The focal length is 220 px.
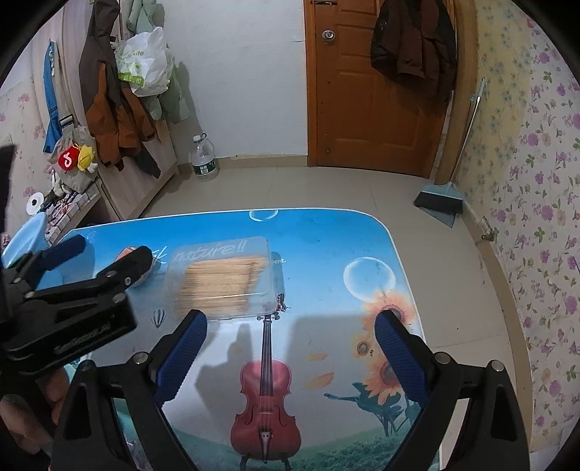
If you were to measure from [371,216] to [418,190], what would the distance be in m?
1.20

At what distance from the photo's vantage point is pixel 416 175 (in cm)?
128.9

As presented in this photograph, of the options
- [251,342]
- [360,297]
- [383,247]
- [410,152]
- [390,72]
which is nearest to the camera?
[251,342]

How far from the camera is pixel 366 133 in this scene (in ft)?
3.74

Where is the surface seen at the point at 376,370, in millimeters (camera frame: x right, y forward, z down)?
(59, 127, 83)

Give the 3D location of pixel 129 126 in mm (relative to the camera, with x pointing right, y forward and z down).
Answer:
(-698, 665, -532)

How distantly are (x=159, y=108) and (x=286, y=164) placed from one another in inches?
33.82

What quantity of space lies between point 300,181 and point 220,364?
3.992ft

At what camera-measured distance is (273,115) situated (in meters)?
1.13

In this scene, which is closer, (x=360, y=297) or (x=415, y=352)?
(x=415, y=352)

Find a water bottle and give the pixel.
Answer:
(204, 159)

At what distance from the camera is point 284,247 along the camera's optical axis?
0.21 metres

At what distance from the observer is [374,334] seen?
0.15 m

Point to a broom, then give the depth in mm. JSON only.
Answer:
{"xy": [441, 198], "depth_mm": 950}

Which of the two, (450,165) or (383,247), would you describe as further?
(450,165)

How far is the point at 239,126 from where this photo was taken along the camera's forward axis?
3.930 ft

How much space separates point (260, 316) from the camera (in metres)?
0.16

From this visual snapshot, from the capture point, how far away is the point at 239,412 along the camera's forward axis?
0.11 m

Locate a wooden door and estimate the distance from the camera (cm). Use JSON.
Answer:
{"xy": [377, 91], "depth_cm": 93.0}

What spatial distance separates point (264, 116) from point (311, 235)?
1.22 metres
